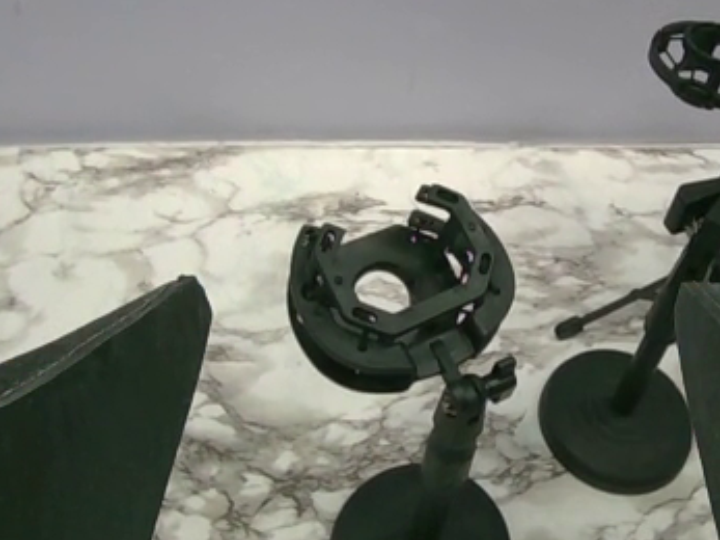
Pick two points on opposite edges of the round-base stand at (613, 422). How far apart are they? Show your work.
True size ≈ 10.8 cm
Edges: (545, 384), (685, 462)
Size in the image = √((685 - 545)² + (462 - 384)²) = 160 px
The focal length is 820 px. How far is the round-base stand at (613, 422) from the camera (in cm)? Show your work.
Depth = focal length × true size / size in the image = 820 × 10.8 / 160 = 55.4 cm
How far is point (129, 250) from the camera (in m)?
0.616
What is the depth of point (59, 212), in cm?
63.2
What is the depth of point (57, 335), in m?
0.555
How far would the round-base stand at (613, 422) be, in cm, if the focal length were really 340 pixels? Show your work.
Depth = focal length × true size / size in the image = 340 × 10.8 / 160 = 23.0 cm
